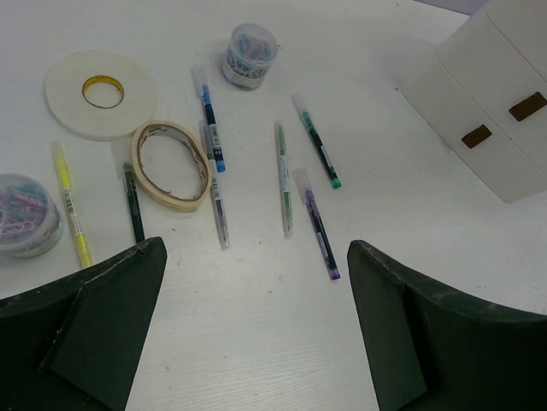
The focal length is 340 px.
**The blue pen @ column 198, row 70 vs the masking tape @ column 150, row 128, which is nearer the lens?**
The masking tape is nearer the lens.

**Does the masking tape @ column 150, row 128 fit in 200 mm of space side to side? (yes/no)**
yes

**How much is the distance from the blue pen @ column 198, row 70 to the green pen @ column 279, row 134, in mm?**
Looks like 130 mm.

